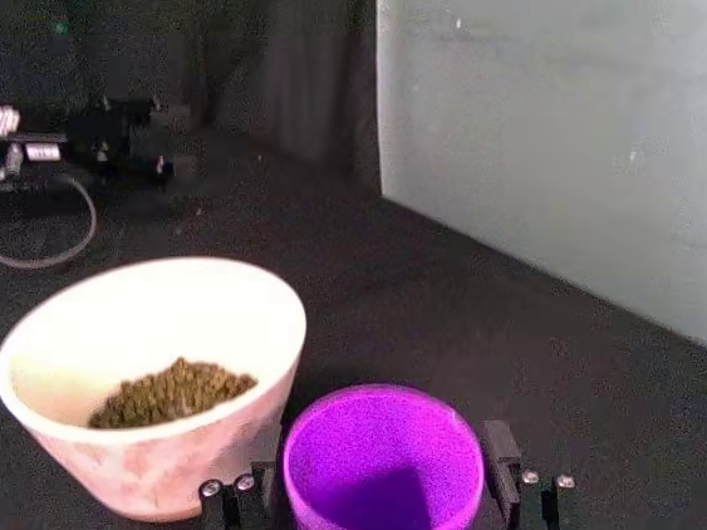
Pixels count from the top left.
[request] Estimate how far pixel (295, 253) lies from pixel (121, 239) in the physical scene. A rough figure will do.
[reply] 18 cm
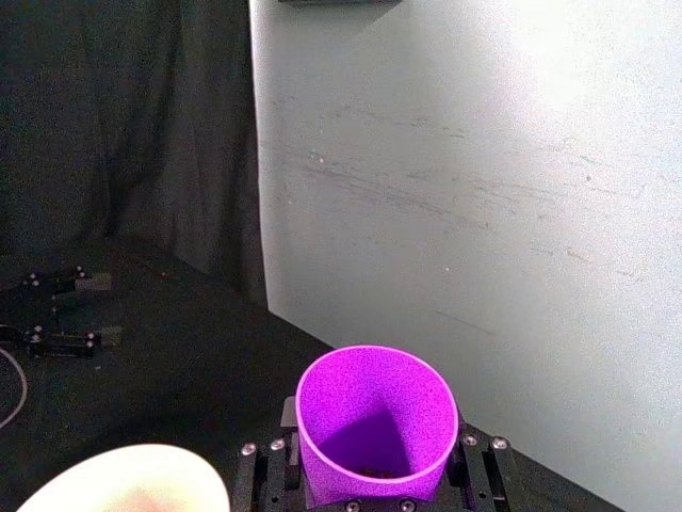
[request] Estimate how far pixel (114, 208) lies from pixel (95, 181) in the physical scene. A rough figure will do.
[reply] 6 cm
